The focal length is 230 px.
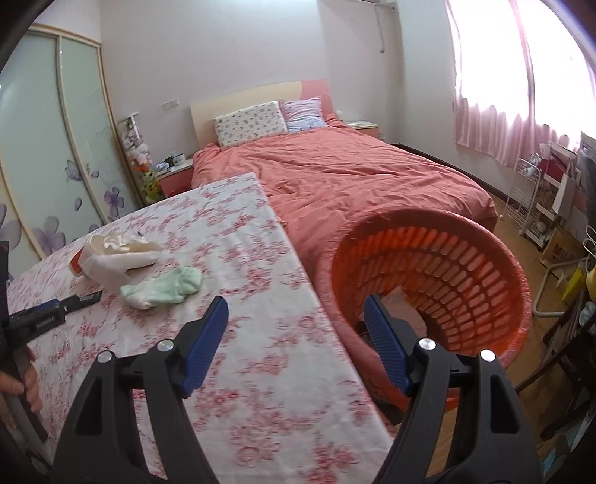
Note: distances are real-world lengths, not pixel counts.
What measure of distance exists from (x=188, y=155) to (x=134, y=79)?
3.720ft

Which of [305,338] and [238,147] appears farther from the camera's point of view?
[238,147]

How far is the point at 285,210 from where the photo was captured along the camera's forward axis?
824mm

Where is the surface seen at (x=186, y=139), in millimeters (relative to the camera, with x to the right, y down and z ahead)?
(-1157, -1091, 2029)

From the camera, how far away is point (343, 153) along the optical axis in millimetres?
1383

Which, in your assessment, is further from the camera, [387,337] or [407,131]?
[407,131]

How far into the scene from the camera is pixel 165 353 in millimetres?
64

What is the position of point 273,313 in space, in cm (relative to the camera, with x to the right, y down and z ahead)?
(-2.1, 6.4, 20.2)

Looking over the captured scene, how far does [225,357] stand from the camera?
0.170 meters

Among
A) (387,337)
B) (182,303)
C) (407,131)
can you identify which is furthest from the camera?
(407,131)

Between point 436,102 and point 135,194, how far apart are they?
3.587 metres

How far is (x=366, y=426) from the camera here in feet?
0.368

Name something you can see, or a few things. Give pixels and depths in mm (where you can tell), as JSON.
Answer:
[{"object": "wire rack", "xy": [533, 201]}, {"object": "coral cover", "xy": [354, 179], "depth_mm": 1023}, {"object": "wrapping", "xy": [119, 253], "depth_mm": 242}, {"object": "orange basket", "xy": [484, 268], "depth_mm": 255}, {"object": "green cloth", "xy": [164, 287], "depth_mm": 234}]

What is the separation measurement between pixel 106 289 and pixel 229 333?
236mm

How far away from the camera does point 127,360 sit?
6.0cm

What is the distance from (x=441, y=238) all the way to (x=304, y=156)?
126.8cm

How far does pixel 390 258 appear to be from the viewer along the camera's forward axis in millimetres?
365

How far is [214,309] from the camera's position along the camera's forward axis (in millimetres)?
98
